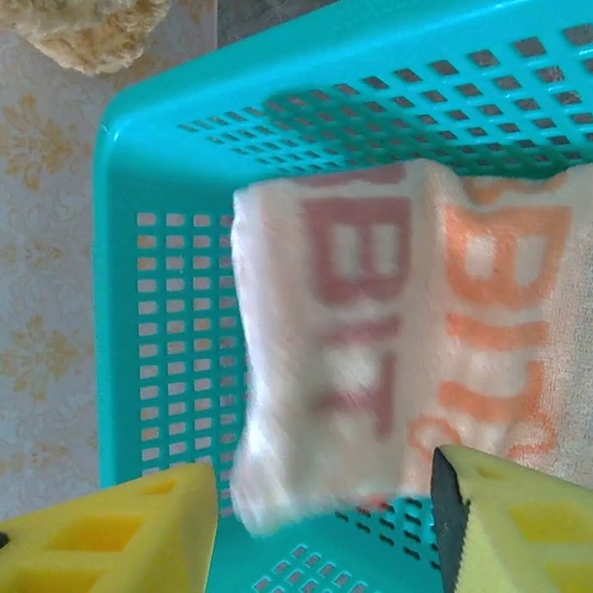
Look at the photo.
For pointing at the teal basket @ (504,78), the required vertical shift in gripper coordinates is up.
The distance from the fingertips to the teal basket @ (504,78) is 10.5cm.
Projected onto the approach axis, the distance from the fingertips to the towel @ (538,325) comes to 7.6cm.
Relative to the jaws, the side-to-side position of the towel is 7.2cm right.
